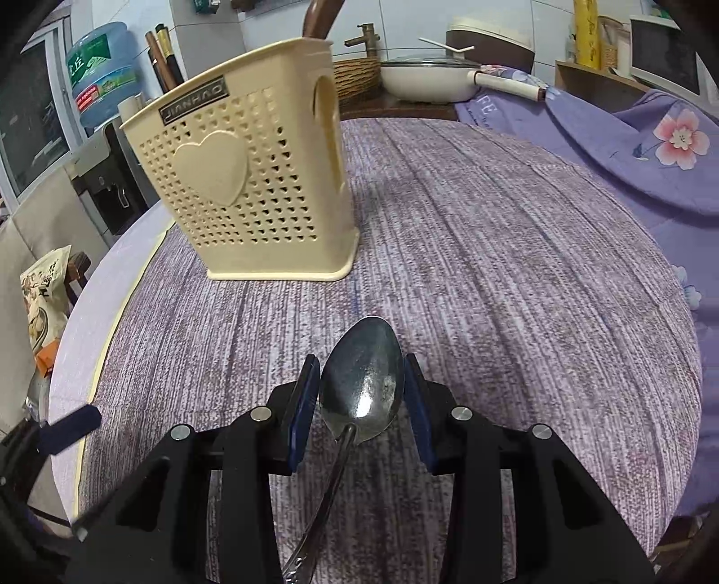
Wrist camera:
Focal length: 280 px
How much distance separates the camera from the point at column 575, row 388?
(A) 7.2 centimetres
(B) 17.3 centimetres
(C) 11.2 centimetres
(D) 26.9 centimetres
C
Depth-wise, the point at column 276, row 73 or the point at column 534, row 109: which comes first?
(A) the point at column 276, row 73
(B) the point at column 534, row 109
A
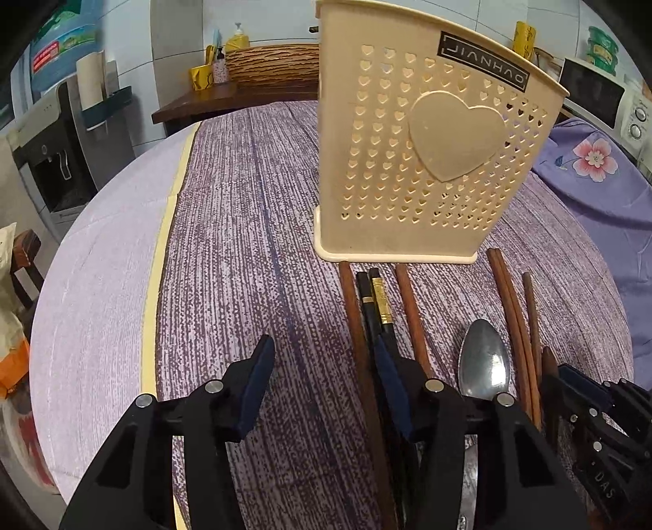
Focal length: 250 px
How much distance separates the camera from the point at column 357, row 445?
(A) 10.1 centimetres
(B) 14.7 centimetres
A
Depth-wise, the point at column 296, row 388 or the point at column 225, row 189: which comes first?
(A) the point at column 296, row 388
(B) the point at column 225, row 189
A
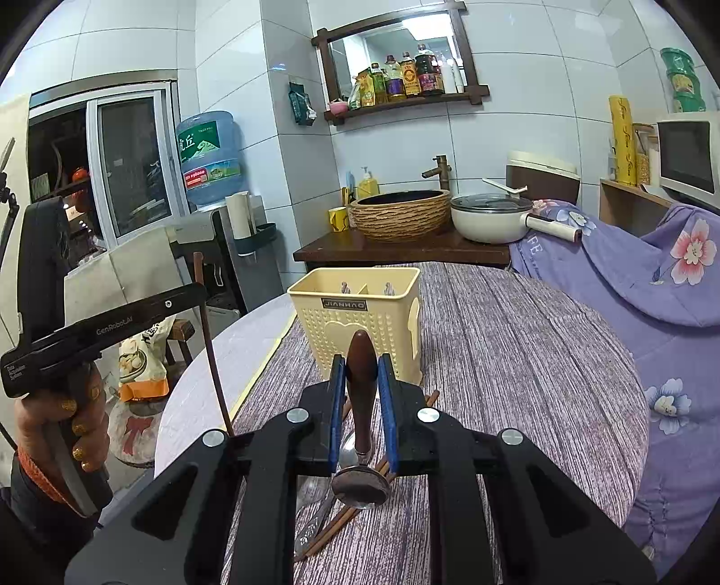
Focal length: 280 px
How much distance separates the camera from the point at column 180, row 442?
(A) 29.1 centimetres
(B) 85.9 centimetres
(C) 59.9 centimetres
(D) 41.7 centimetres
A
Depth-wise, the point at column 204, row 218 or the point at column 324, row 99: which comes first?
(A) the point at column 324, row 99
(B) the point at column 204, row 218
B
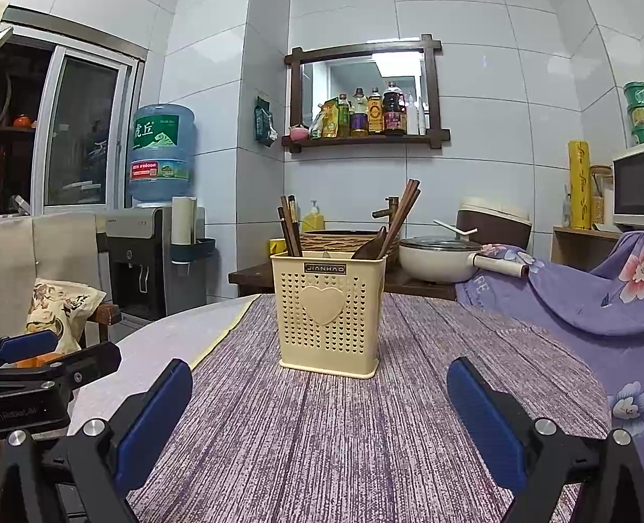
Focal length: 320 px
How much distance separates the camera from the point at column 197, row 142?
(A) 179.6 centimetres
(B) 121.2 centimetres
B
